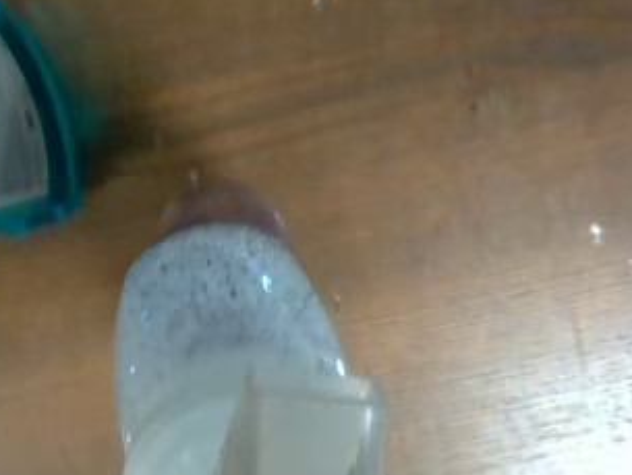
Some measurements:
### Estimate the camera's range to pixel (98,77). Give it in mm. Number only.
236

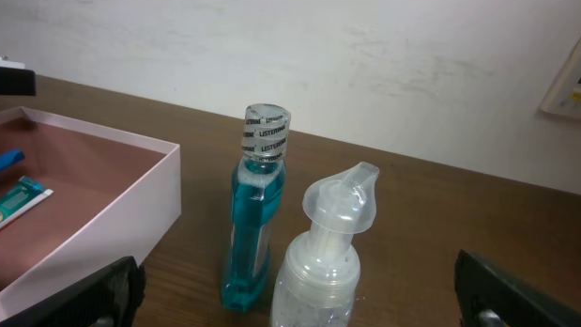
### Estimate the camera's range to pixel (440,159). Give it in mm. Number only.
603

